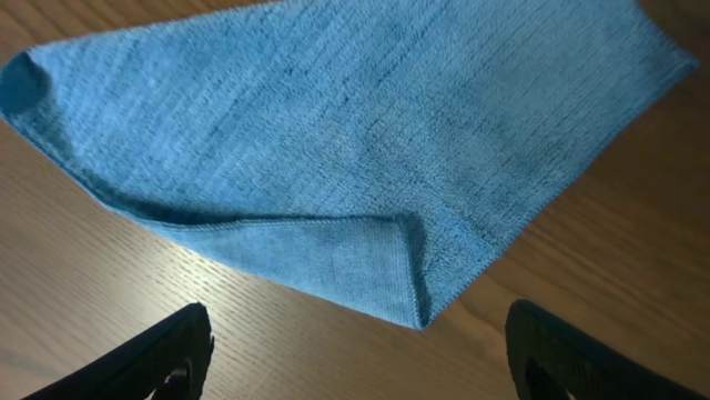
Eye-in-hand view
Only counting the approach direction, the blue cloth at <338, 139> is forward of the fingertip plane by 0.147 metres.
